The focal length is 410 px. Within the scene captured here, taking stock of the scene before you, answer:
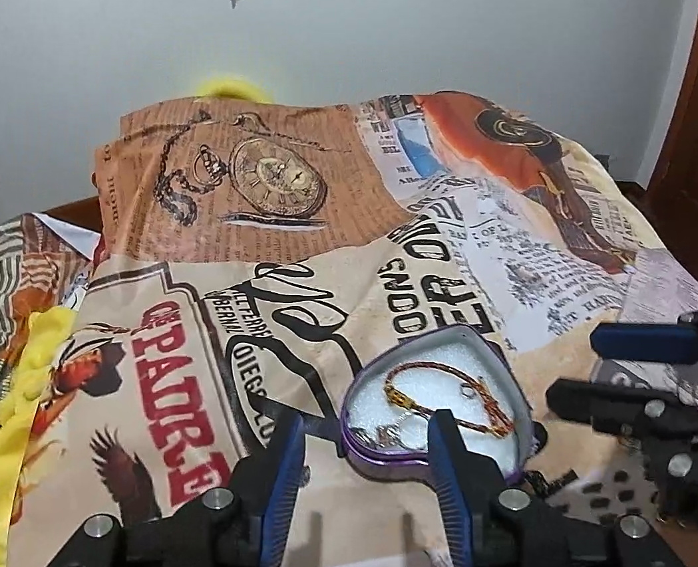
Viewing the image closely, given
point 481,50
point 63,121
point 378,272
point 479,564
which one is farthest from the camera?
point 481,50

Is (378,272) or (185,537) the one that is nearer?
(185,537)

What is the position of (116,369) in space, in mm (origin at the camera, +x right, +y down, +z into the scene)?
(-148, 51, 224)

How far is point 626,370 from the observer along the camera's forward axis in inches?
8.36

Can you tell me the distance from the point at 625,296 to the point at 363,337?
0.231m

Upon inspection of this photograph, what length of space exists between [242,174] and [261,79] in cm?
89.4

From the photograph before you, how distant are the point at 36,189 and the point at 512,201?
1506 mm

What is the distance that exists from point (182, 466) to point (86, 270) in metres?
0.655

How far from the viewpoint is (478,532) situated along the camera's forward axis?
6.4cm

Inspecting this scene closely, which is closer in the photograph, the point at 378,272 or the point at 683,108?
the point at 378,272

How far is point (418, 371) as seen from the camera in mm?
226

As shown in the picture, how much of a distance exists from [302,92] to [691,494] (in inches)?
54.45

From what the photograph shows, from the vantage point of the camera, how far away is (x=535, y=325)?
10.90 inches

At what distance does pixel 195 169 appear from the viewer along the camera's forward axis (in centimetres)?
44.5

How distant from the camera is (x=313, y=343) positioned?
264 mm

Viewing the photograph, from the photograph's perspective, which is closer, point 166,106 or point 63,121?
point 166,106

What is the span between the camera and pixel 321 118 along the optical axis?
672 millimetres

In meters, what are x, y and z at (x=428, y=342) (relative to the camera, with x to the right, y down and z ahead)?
(0.047, 0.035, 0.237)

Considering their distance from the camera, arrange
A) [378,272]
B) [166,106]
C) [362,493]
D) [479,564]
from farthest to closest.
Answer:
[166,106], [378,272], [362,493], [479,564]

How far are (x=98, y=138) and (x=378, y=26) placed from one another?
981 millimetres

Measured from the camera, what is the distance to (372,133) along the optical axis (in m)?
0.679

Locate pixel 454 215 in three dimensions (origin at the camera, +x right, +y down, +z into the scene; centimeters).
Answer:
(10.3, -6.9, 39.0)

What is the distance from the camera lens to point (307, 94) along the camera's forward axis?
125.4 cm
